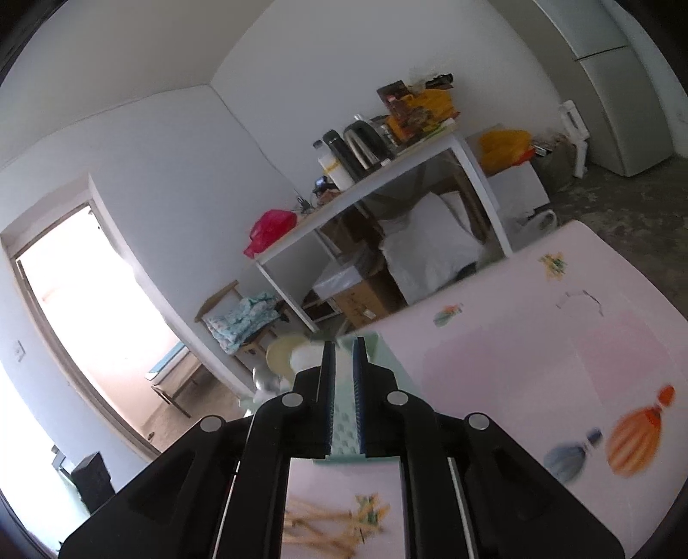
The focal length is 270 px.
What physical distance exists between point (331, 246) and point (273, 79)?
170.1cm

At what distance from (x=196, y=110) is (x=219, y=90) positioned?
47.2cm

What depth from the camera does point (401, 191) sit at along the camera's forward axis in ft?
5.804

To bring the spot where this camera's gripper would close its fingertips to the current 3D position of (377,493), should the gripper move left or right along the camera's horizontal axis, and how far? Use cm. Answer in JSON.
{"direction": "right", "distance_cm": 3.8}

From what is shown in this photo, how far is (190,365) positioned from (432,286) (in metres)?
2.334

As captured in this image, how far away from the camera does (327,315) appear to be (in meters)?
2.001

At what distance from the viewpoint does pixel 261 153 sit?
235.8cm

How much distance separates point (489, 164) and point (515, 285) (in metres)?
1.471

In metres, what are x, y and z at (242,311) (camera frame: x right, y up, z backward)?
(-0.574, -0.159, -1.467)

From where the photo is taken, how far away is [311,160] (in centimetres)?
222.6

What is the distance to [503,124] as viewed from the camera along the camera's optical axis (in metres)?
1.368

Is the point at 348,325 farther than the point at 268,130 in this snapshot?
No

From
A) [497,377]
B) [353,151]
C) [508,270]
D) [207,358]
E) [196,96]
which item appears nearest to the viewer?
[497,377]

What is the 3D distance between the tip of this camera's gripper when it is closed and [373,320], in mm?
1315

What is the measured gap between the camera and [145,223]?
1.369m

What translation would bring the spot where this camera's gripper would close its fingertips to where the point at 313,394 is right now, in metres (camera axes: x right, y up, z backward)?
(-0.010, -0.001, 0.044)

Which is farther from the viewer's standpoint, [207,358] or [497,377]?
[207,358]

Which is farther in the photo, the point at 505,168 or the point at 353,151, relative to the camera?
the point at 505,168

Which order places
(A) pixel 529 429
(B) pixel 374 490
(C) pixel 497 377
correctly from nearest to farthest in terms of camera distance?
(A) pixel 529 429, (B) pixel 374 490, (C) pixel 497 377

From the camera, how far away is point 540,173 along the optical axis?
3.789 feet

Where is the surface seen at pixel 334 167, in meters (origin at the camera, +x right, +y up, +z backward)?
(-0.026, 0.459, -0.967)

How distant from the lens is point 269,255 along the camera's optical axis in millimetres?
1237

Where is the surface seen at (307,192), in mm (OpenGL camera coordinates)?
(-327, 890, -2464)

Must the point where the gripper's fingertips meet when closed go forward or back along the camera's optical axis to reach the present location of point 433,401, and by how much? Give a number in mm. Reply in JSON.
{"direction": "forward", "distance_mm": 156}

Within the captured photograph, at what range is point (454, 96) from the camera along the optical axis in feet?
4.619

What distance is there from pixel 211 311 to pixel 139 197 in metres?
0.977

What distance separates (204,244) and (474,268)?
1705 mm
